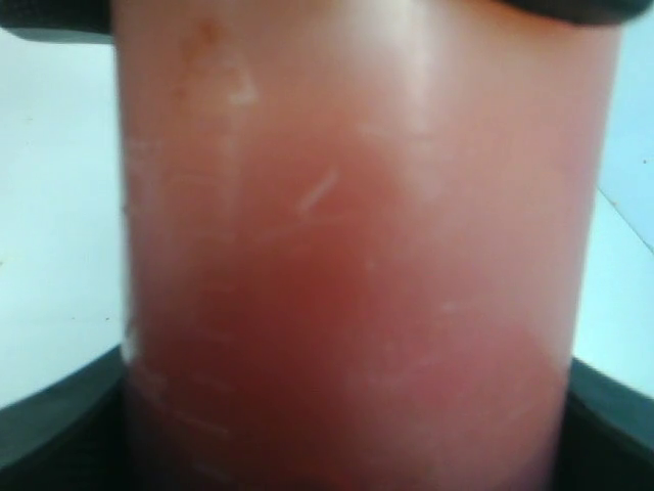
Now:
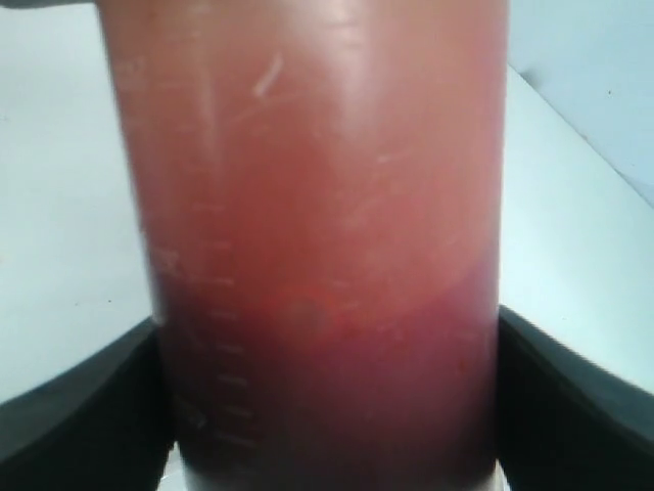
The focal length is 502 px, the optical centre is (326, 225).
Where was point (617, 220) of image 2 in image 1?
[643, 296]
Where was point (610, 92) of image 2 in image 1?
[646, 162]
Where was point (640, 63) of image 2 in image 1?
out of view
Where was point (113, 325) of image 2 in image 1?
[106, 347]
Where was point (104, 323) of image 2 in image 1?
[97, 344]
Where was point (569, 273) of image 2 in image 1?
[589, 348]
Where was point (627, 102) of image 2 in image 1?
out of view
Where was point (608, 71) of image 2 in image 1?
[645, 140]
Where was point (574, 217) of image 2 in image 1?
[598, 287]
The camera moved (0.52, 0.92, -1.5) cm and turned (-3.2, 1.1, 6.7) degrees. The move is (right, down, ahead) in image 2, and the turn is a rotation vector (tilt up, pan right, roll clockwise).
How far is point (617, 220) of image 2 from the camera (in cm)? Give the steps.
Match in image 1: (643, 296)
Lens distortion: small
With the camera's turn undone = (643, 296) rotated by (3.2, -1.1, -6.7) degrees = (633, 231)
Shift in x = 633 - 617 = 16 px
Pixels from centre = 633 - 326 = 307 px
Depth = (focal length · move right - pixels from centre · move ahead) / shift = (502 · 0.52 - 307 · (-1.5)) / 16 = (261.04 - (-460.5)) / 16 = 721.54 / 16 = 45.1 cm
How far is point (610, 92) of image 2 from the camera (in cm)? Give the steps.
Match in image 1: (646, 162)
Lens distortion: small
With the camera's turn undone = (646, 162) rotated by (3.2, -1.1, -6.7) degrees = (625, 98)
Shift in x = 625 - 610 = 15 px
Pixels from centre = 625 - 326 = 299 px
Depth = (focal length · move right - pixels from centre · move ahead) / shift = (502 · 0.52 - 299 · (-1.5)) / 15 = (261.04 - (-448.5)) / 15 = 709.54 / 15 = 47.3 cm
